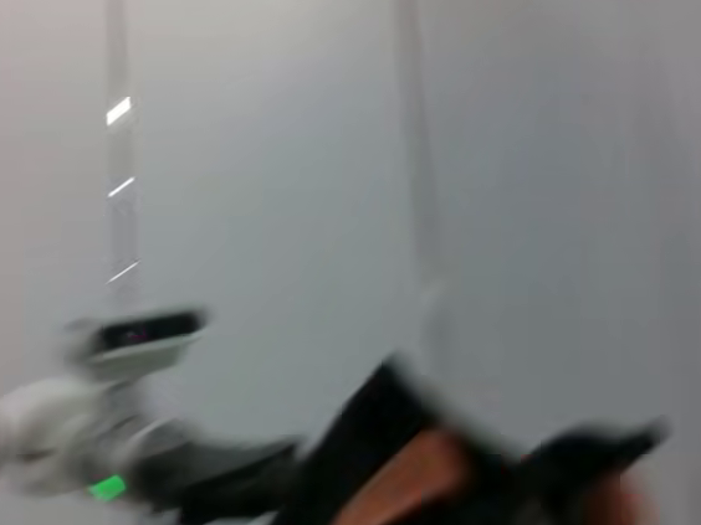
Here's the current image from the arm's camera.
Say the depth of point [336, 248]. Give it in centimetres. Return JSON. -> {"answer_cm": 81.6}
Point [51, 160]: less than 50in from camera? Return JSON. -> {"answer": true}
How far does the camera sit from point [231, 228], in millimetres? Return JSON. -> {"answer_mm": 830}
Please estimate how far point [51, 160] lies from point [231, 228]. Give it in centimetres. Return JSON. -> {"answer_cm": 22.2}
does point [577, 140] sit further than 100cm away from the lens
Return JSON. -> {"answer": false}
